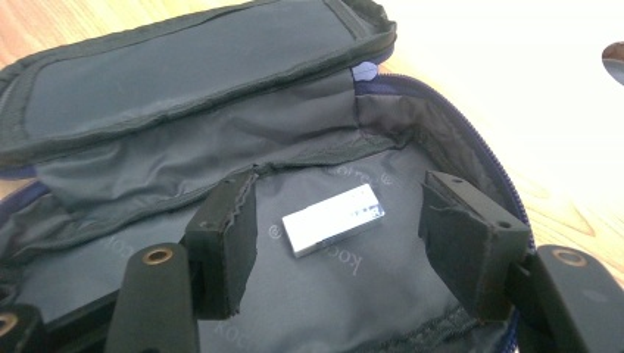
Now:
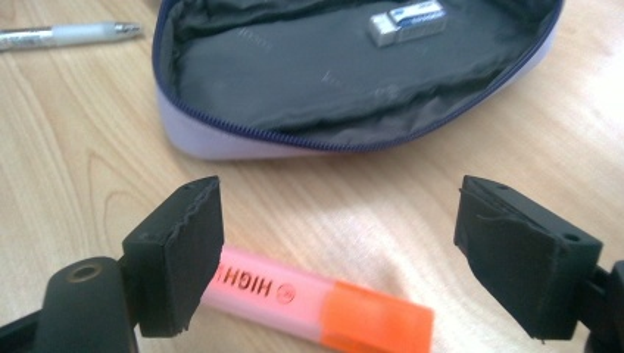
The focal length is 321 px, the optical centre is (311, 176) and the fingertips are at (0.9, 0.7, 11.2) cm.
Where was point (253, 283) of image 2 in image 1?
out of view
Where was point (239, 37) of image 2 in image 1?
[105, 250]
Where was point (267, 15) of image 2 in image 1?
[145, 213]
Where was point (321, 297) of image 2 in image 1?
out of view
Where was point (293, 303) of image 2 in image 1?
out of view
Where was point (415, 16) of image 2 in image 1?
[343, 216]
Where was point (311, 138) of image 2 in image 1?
out of view
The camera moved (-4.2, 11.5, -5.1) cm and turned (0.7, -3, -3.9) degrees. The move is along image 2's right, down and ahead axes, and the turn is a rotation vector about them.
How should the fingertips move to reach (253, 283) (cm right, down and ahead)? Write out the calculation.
In image 1: out of view, so can't triangulate
Depth by eye ~ 12.5 cm
Right of the camera = (x - centre x) * depth / focal length = (253 - 311) * 12.5 / 321 = -2.3 cm
Down from the camera = (y - centre y) * depth / focal length = (283 - 176) * 12.5 / 321 = 4.2 cm
Offset = (right, down, depth) - fingertips = (-2.3, 4.2, 12.5) - (0.9, 0.7, 11.2) = (-3.2, 3.5, 1.3) cm
Between the fingers? no
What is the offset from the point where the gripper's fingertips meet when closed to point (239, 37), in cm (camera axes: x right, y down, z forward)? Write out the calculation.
In image 1: (105, 250)
Lens distortion: small
Without the rotation = (105, 250) rotated by (-0.7, 3, 3.9) degrees = (123, 238)
Disparity in y = 238 - 37 = 201 px
Pixels from centre = 238 - 176 = 62 px
Depth = (focal length * move down - pixels from centre * move ahead) / disparity = (321 * 11.5 - 62 * (-5.1)) / 201 = (3691.5 - (-316.2)) / 201 = 4007.7 / 201 = 19.9 cm
Right of the camera = (x - centre x) * depth / focal length = (239 - 311) * 19.9 / 321 = -4.5 cm
Down from the camera = (y - centre y) * depth / focal length = (37 - 176) * 19.9 / 321 = -8.6 cm
Offset = (right, down, depth) - fingertips = (-4.5, -8.6, 19.9) - (0.9, 0.7, 11.2) = (-5.4, -9.3, 8.7) cm
Between the fingers? no
